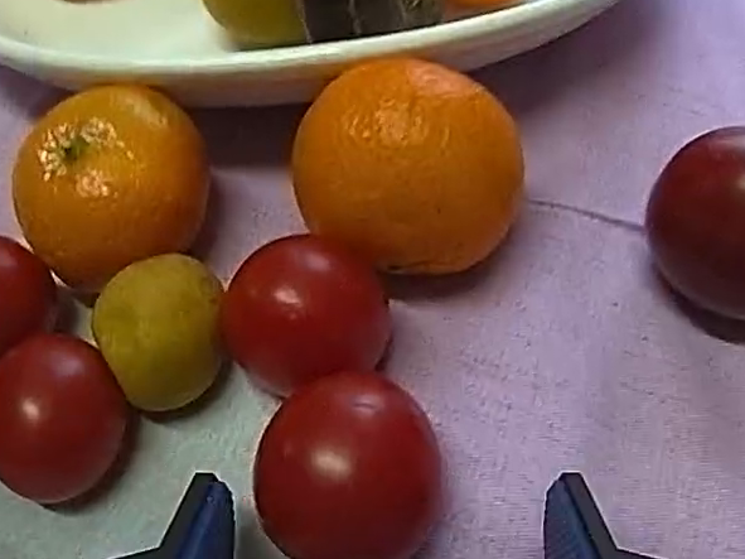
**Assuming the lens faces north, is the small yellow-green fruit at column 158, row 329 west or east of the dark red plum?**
West.

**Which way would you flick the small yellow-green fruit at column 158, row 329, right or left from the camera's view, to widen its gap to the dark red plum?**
Left.

